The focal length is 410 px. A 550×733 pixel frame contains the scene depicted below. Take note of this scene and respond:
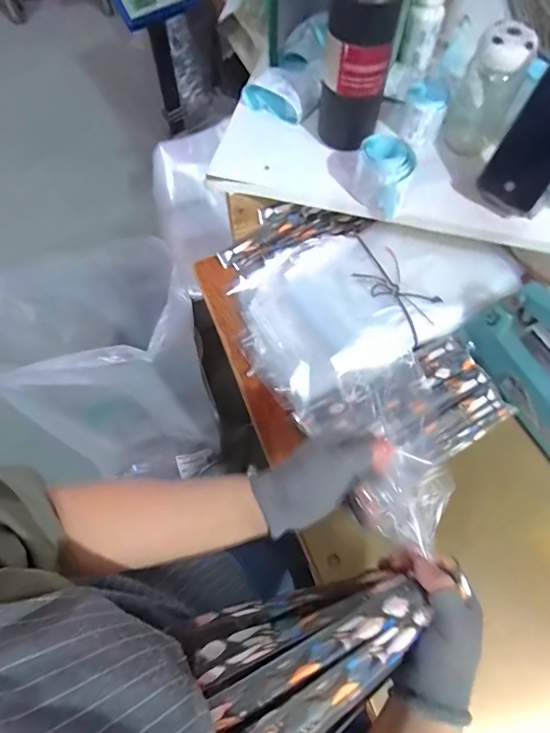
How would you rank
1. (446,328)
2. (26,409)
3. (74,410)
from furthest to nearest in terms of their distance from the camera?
(74,410)
(26,409)
(446,328)

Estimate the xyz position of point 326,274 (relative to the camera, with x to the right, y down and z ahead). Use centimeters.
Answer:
(7.3, -12.7, 57.8)

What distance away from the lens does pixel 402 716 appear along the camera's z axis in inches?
11.05

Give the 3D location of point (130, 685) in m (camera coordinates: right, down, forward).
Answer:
(-0.081, 0.178, 0.214)

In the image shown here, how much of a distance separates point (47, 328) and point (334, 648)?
57.1 cm

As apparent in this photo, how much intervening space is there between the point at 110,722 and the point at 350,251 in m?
0.563

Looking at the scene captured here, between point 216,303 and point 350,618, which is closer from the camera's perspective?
point 350,618

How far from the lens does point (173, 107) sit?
1.471 metres

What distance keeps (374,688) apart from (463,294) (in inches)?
19.27

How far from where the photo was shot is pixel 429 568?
0.319m

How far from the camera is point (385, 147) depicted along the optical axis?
1.735 ft

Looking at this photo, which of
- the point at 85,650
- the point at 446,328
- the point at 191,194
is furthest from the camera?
the point at 191,194

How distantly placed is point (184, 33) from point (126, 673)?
69.82 inches

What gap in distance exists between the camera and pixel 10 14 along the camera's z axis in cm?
185.2

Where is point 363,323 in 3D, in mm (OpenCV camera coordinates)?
(121, -57, 559)

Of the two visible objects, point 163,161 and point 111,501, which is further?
point 163,161

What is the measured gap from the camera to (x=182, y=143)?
1.080 metres

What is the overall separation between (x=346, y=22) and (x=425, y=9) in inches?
7.51

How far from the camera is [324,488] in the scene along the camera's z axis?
12.89 inches

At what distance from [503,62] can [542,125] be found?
0.291ft

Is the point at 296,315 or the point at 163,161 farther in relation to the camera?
the point at 163,161

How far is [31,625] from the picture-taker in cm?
20.8

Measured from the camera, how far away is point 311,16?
65.9cm
